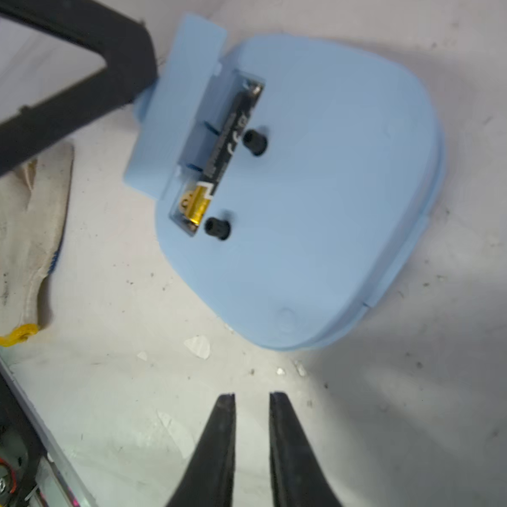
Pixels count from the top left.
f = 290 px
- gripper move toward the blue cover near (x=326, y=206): 0.021m right, 0.061m up, 0.015m forward
